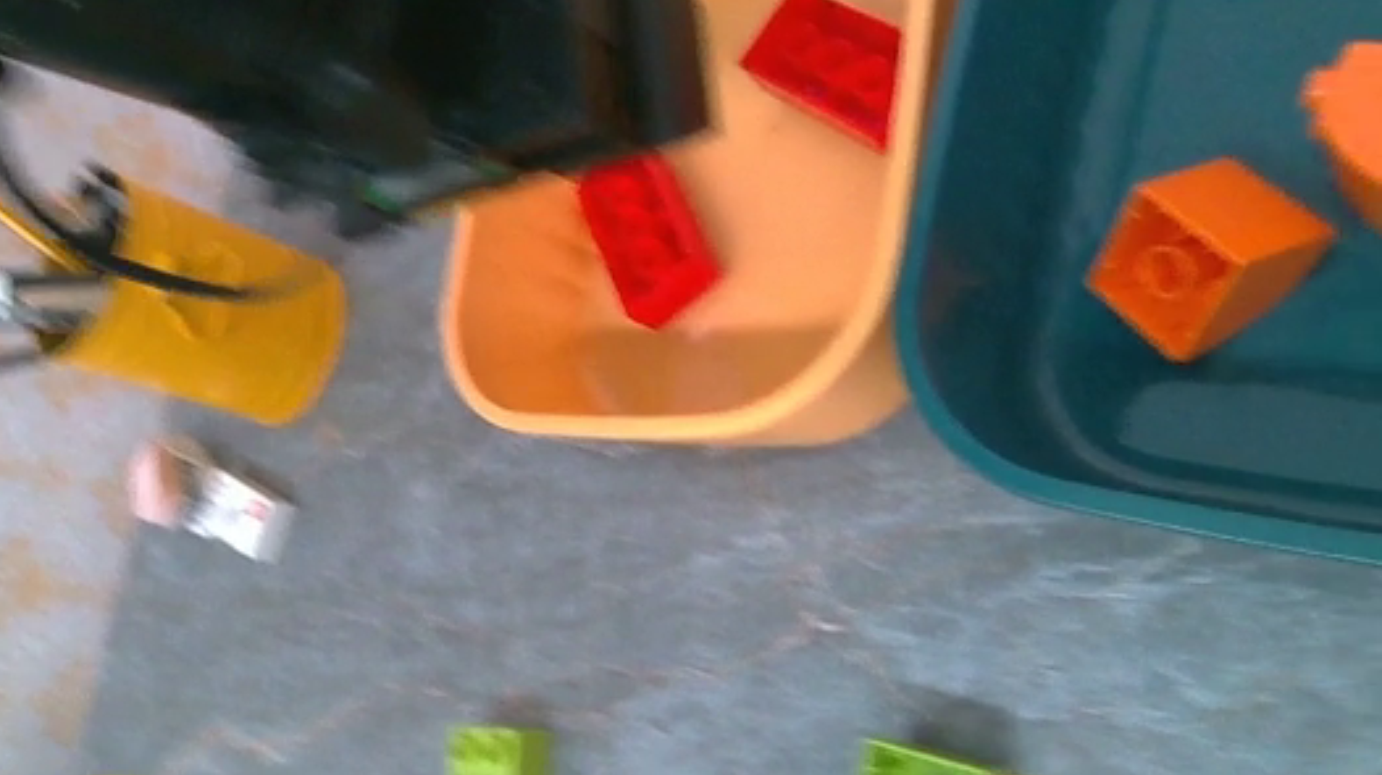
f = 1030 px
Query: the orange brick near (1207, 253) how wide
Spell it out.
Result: Four centimetres.
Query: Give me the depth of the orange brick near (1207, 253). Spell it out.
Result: Twenty-four centimetres.
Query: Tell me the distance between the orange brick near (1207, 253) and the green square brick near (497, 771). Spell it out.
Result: Twenty-six centimetres.
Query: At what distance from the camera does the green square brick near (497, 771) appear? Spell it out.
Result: Thirty-six centimetres.
